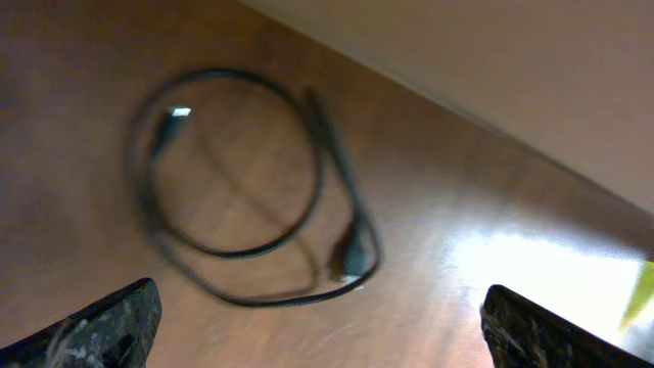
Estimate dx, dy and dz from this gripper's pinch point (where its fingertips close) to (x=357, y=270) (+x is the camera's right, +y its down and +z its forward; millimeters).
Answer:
(28, 40, 190)

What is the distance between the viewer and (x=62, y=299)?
26.4 cm

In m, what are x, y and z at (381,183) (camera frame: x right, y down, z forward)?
(0.050, 0.001, 0.290)

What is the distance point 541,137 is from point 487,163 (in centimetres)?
5.0

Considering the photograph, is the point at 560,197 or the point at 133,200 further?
the point at 560,197

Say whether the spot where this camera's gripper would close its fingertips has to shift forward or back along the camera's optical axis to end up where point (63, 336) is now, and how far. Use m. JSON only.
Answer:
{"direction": "back", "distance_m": 0.031}

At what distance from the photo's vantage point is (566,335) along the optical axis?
65 millimetres

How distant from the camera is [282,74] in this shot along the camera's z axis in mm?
289

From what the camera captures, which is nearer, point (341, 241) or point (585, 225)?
point (341, 241)

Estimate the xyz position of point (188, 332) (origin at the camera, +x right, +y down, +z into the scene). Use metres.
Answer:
(-0.111, 0.123, 0.270)

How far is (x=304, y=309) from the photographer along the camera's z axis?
0.914 ft

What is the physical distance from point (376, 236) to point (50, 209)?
270 millimetres

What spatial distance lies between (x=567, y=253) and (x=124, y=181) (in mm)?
396

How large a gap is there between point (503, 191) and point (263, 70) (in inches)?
9.47

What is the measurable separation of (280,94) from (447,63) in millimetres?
140

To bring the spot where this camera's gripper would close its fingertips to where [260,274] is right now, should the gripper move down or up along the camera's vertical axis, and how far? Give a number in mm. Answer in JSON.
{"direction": "down", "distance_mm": 42}

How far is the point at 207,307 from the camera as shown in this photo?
0.272m

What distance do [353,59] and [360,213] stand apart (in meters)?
0.136

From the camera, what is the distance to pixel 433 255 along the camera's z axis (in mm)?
291

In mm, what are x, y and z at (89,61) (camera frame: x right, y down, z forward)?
(-198, -102, 276)

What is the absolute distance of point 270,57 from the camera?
28.9cm

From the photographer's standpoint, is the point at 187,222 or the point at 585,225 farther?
the point at 585,225

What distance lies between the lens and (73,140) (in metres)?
0.271

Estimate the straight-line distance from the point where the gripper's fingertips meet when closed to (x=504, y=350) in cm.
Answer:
4.8

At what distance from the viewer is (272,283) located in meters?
0.277
